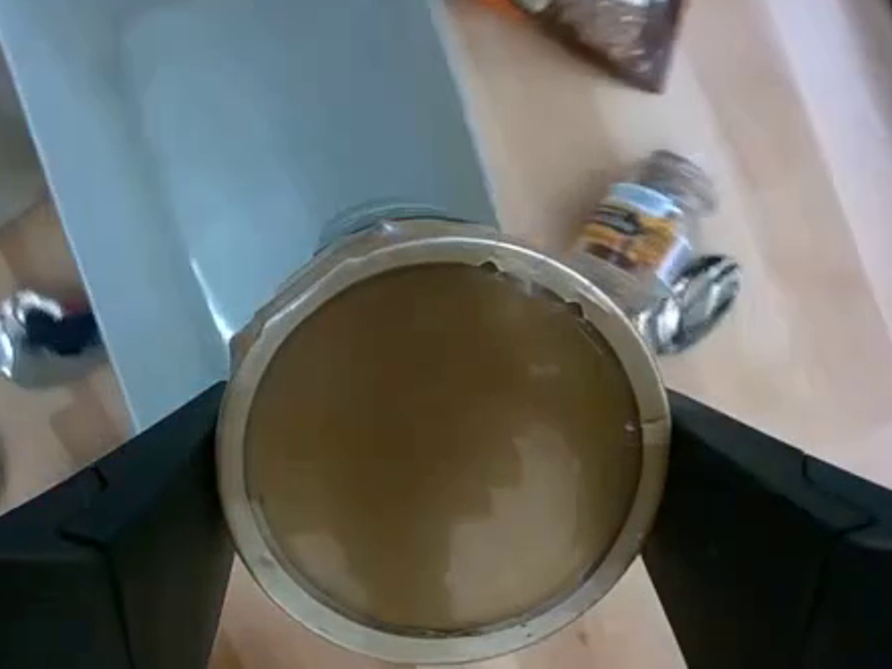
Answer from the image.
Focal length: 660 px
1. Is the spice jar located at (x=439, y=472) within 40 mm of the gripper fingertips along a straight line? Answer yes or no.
yes
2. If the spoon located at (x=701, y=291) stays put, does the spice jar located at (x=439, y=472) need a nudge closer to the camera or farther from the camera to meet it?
farther
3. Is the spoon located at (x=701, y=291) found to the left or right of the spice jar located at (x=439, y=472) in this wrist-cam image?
right
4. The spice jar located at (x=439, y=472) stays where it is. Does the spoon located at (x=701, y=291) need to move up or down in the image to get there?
down
